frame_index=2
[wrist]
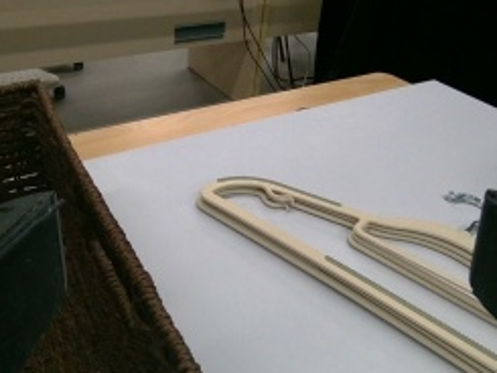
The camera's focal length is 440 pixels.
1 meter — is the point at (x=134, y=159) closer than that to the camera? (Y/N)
Y

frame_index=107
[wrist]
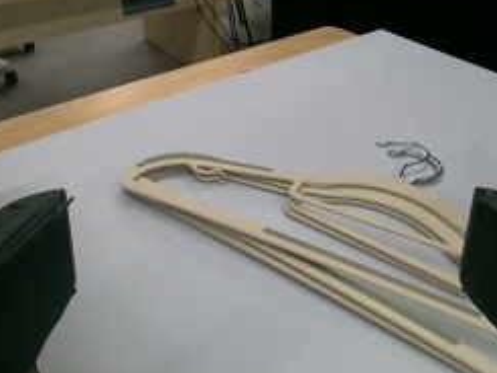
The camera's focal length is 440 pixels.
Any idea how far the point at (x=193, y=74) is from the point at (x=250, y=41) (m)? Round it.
1.5 meters

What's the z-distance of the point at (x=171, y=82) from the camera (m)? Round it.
0.6 meters

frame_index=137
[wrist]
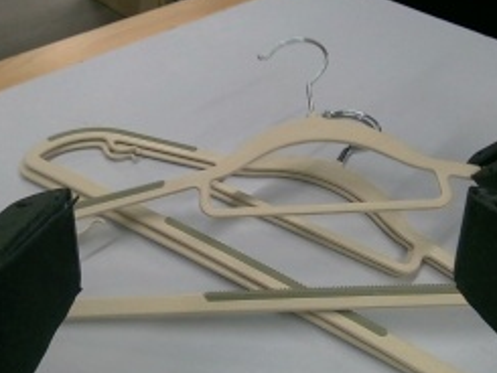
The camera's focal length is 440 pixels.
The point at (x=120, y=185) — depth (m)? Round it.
0.3 meters

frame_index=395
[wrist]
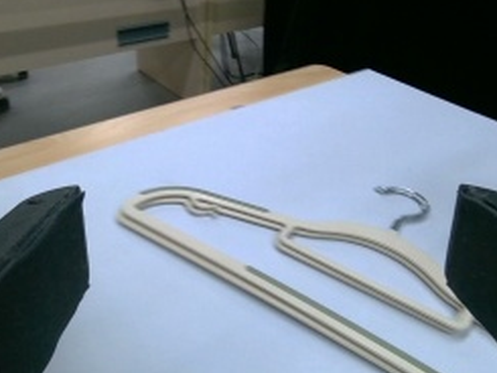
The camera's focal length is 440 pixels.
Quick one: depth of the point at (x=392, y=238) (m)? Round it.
0.4 meters

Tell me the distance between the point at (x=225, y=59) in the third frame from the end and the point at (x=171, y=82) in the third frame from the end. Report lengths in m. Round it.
0.1 meters

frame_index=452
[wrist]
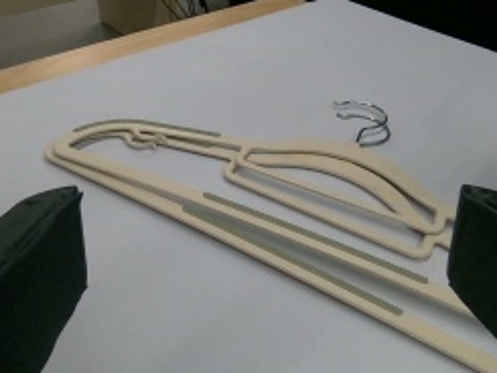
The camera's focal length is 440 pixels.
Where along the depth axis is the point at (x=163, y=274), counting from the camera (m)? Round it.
0.3 meters

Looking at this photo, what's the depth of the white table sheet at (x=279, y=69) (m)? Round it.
0.5 meters

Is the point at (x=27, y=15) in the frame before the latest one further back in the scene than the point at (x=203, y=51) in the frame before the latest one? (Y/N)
N

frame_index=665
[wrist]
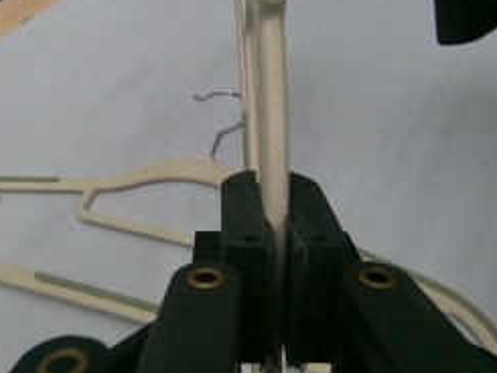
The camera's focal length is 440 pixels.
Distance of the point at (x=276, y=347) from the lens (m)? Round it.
0.1 meters

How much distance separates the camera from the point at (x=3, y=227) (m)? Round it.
0.3 meters

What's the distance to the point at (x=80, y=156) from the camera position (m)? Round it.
0.3 meters

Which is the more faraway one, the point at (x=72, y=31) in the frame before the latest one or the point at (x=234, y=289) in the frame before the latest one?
The point at (x=72, y=31) in the frame before the latest one

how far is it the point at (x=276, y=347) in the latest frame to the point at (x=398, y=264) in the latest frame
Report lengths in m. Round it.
0.2 meters

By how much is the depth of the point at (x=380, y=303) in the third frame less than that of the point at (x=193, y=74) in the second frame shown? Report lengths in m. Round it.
0.4 meters

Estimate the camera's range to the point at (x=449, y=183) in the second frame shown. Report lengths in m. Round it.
0.4 meters

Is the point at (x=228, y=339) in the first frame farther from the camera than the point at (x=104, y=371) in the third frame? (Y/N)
Y

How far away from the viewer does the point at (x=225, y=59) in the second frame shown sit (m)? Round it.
0.6 meters

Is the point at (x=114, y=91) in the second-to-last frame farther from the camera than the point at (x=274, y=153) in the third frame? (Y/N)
Y

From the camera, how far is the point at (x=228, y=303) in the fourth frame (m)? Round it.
0.3 meters

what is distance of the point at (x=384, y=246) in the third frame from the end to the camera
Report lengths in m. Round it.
0.4 meters

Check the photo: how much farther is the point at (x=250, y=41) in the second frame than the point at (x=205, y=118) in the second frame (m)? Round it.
1.5 meters

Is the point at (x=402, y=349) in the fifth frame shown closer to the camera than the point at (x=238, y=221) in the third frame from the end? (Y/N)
Y

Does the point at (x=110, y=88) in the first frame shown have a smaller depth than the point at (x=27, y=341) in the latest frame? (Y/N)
N

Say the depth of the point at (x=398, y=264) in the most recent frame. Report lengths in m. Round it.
0.3 meters

